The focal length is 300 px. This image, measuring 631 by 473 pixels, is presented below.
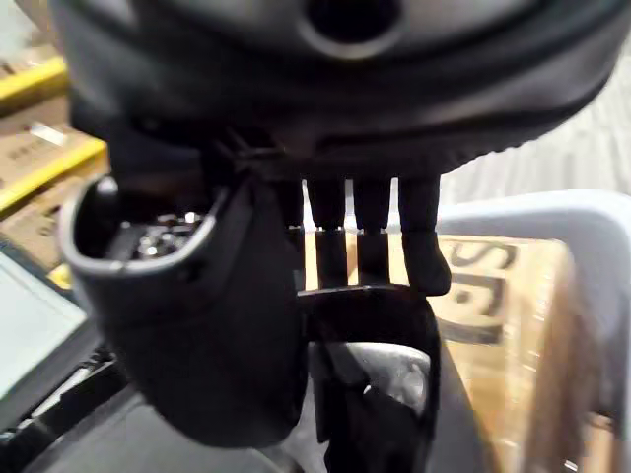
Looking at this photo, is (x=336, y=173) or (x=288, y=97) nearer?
(x=288, y=97)

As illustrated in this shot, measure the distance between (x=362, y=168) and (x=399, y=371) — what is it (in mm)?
59

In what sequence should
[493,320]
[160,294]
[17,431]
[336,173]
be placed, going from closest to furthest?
[160,294] → [336,173] → [493,320] → [17,431]

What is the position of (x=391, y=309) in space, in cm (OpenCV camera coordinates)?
(2.2, 2.2, 9.5)

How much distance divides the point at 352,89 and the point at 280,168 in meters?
0.021

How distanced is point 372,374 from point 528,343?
8.9 centimetres

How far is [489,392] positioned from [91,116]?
0.515ft

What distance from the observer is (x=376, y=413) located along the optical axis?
0.261 feet

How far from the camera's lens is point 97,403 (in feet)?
0.676

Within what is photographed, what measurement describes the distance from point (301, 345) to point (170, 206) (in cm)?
4.0

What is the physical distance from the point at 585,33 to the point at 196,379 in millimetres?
80

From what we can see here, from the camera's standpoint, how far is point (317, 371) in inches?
3.42

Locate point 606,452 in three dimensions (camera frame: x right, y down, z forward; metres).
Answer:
(0.141, 0.104, 0.141)

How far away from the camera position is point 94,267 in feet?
0.127

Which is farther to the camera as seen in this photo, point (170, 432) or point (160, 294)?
point (170, 432)

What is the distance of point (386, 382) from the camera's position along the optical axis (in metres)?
0.084

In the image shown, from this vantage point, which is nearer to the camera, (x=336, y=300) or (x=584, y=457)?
(x=336, y=300)

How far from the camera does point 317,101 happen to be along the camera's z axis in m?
0.046

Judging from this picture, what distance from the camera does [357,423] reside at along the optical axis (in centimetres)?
8.0

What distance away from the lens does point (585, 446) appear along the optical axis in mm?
146

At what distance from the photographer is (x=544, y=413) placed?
0.128m

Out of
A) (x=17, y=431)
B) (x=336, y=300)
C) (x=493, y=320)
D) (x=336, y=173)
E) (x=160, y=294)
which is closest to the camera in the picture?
(x=160, y=294)

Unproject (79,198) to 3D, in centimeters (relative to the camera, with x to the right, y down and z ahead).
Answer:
(-3.6, -0.7, 4.4)
